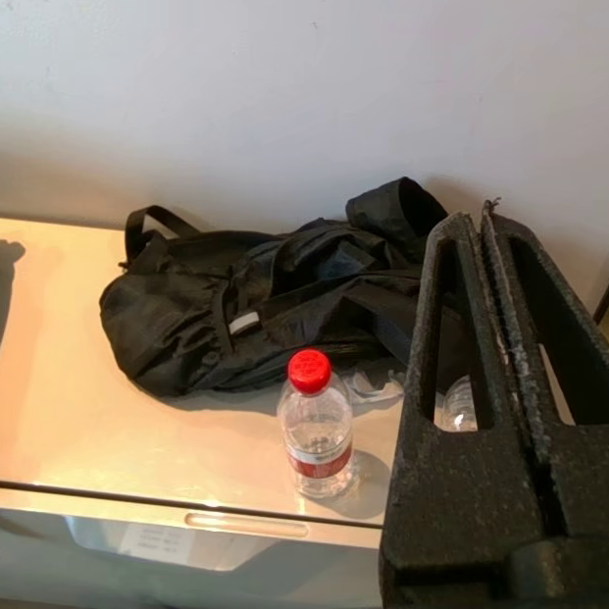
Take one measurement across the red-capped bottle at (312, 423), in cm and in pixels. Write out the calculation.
Actual span ≈ 5.7 cm
Edges: (284, 431), (352, 414)
Span in the image = √((352 − 284)² + (431 − 414)²) = 70 px
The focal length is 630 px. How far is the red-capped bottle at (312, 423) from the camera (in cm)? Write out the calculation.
Depth = focal length × actual span ÷ span in the image = 630 × 5.7 ÷ 70 = 51.3 cm
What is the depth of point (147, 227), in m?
0.772
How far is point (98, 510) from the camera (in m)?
0.608
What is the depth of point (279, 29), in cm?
59.1
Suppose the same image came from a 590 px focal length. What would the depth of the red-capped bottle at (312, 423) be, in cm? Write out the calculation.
Depth = focal length × actual span ÷ span in the image = 590 × 5.7 ÷ 70 = 48.0 cm
